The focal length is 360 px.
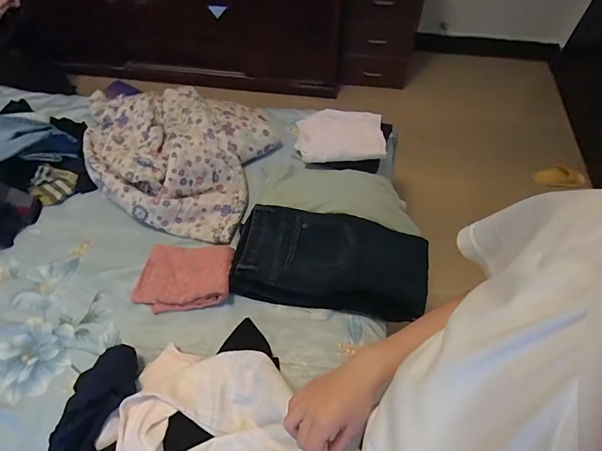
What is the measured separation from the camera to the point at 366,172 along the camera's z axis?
1166 mm

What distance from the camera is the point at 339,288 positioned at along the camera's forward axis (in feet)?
2.973

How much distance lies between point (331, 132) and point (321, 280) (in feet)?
1.672

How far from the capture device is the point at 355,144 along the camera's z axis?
1.142m

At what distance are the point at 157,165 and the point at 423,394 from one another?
3.234ft

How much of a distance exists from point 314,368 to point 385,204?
561 mm

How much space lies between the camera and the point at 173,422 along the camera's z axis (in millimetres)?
737

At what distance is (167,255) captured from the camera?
100.3 cm

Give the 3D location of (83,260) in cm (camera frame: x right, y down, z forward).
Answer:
(-61.9, 10.0, 103.3)

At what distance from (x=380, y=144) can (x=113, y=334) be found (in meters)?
0.926

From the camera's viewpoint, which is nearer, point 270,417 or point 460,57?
point 270,417

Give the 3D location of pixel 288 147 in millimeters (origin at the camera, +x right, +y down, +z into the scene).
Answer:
(-41, -258, 1210)

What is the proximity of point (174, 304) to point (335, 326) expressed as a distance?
16.42 inches

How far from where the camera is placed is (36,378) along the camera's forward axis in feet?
2.866

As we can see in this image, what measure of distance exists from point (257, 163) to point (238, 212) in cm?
18.7

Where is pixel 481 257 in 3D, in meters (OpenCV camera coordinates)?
(0.184, 0.032, 0.370)

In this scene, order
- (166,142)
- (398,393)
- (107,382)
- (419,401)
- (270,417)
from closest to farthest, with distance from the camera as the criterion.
(419,401), (398,393), (270,417), (107,382), (166,142)

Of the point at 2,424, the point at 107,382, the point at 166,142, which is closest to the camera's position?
the point at 107,382

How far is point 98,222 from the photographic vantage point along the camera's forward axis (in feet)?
3.667

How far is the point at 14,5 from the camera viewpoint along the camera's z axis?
63.21 inches

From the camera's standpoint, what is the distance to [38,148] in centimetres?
115.9

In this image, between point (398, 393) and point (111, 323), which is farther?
point (111, 323)
